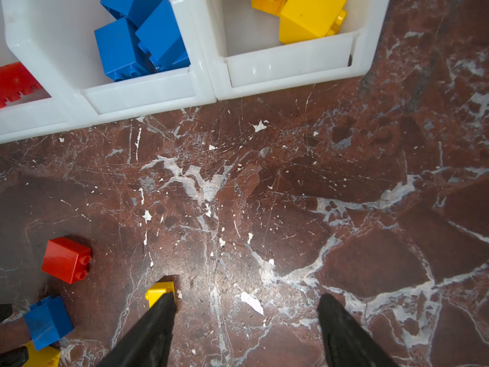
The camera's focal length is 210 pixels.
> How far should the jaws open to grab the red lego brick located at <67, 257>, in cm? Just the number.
4.3
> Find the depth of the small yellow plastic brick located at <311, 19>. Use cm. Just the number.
15.6
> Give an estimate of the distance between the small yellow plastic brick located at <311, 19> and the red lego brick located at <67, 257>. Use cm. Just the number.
30.2
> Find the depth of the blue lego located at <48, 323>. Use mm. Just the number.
214
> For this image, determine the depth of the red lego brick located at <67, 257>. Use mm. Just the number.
211
